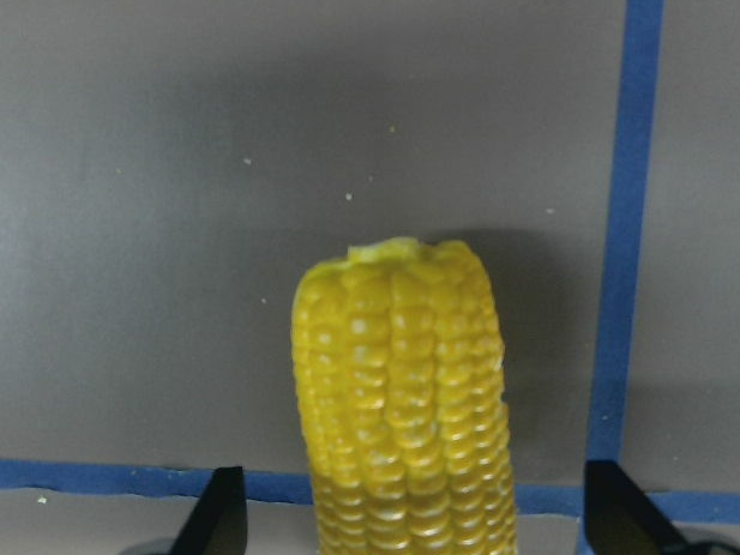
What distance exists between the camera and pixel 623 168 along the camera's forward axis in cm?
15.4

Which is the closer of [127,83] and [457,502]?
[457,502]

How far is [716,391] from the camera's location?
162 mm

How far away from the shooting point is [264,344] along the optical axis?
164mm

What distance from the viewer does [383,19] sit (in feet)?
0.494

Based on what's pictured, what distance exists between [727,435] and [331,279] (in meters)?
0.130

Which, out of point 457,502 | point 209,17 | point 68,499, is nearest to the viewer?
point 457,502

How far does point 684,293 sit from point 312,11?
130mm

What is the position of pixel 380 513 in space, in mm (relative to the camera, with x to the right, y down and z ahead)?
(2, 50, 119)

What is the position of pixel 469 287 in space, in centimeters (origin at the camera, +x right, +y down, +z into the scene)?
(2.1, 0.2, 11.9)

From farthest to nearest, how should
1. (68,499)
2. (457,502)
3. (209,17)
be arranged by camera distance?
(68,499)
(209,17)
(457,502)

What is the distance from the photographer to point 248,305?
6.39 inches

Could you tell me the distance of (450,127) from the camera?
0.505ft

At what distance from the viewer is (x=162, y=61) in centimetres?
15.4

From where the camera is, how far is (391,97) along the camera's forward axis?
0.503 ft

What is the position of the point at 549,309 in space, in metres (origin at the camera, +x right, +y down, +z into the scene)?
(0.052, 0.009, 0.160)

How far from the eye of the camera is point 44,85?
156 millimetres

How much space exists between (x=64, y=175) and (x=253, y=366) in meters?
0.077

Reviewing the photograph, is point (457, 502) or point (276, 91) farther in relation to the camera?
point (276, 91)

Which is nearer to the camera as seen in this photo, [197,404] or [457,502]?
[457,502]

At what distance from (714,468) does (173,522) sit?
0.540 feet

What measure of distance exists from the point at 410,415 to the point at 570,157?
0.286 feet

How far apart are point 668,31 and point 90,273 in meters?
0.175
